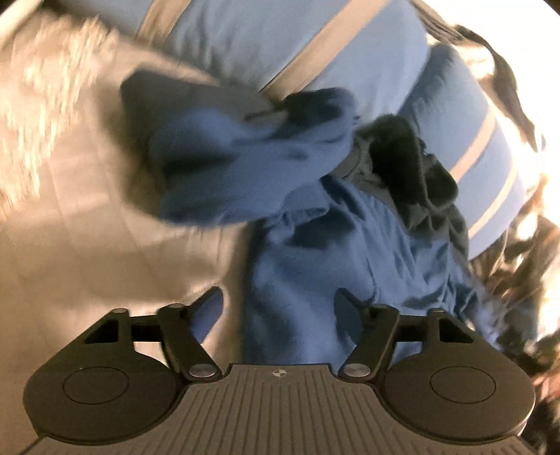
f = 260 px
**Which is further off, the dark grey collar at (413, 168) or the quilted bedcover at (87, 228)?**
the dark grey collar

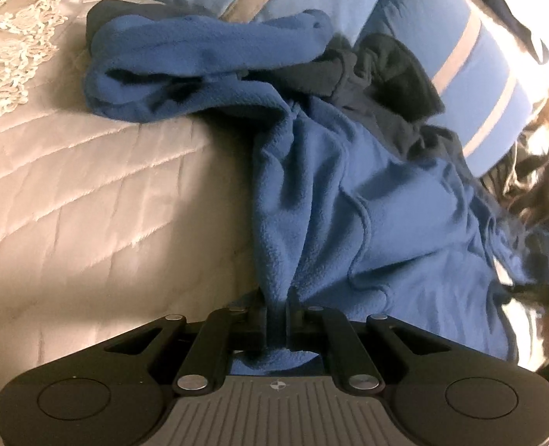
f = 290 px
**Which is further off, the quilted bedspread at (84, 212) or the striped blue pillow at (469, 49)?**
the striped blue pillow

